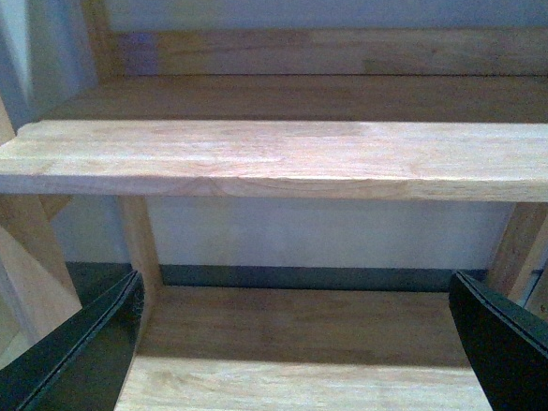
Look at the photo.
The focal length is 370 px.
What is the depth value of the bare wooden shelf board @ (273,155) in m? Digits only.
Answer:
0.276
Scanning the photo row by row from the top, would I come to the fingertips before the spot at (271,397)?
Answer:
yes
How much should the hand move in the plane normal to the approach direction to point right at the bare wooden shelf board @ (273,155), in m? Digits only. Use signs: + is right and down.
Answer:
[-0.001, 0.039]
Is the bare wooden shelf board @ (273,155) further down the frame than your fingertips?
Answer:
no
